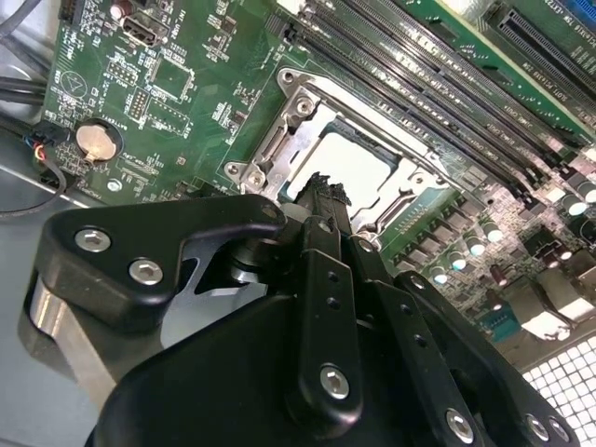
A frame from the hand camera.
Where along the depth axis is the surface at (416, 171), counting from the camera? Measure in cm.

19

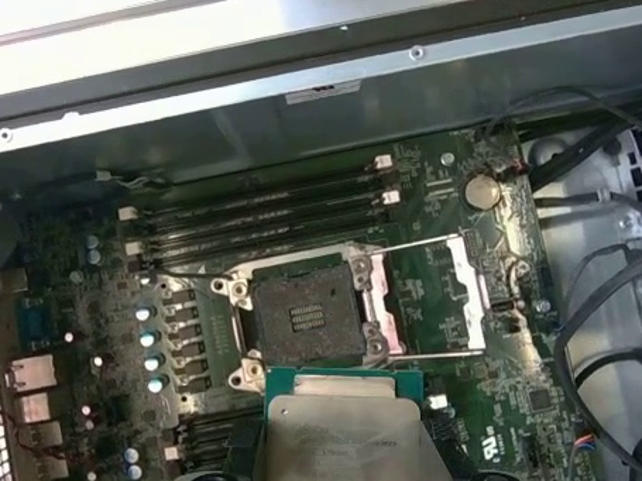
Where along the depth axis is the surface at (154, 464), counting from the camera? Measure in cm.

32

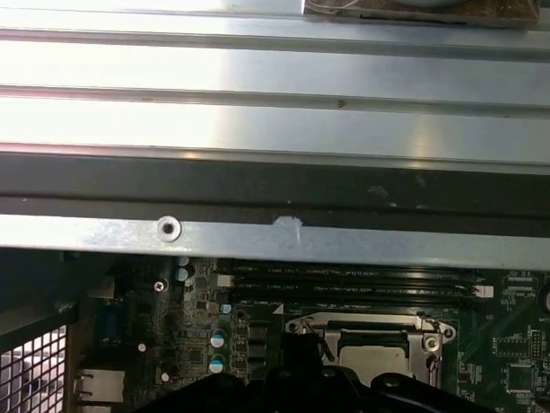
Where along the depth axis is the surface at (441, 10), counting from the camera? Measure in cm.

24

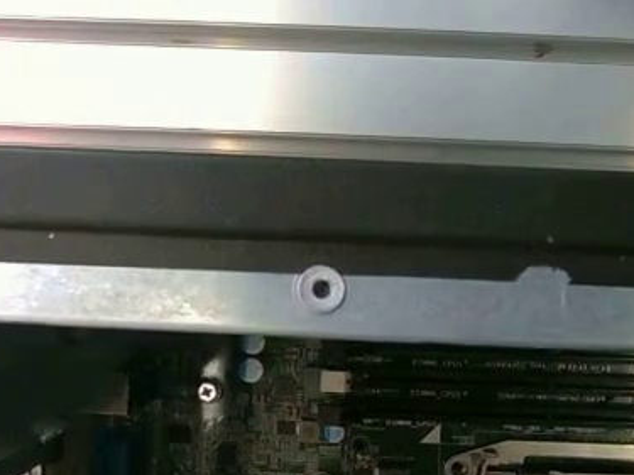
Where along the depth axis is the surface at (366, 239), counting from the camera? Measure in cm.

7

